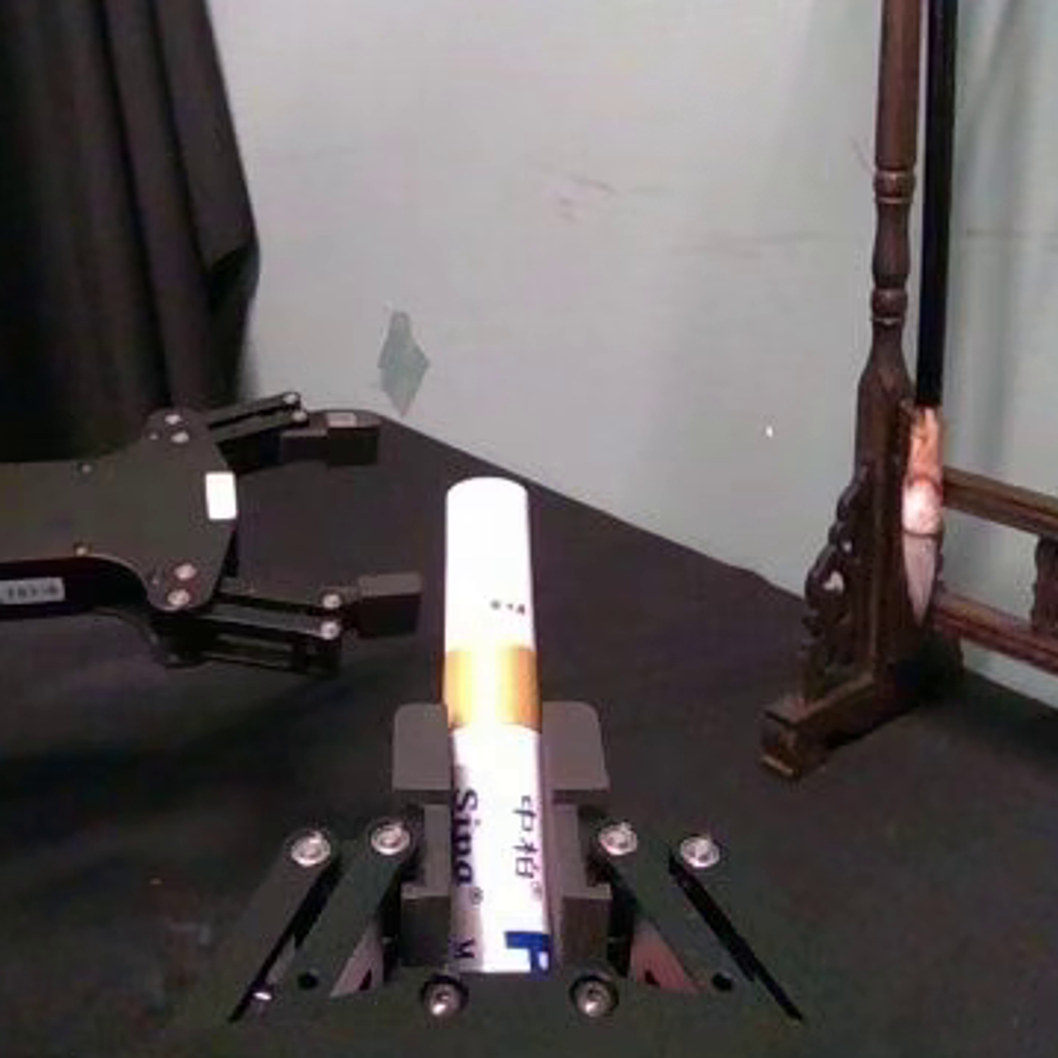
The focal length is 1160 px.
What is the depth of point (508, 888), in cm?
14.2
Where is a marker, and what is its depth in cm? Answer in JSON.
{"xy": [490, 664], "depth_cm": 16.1}
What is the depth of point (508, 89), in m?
0.650
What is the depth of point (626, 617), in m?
0.524
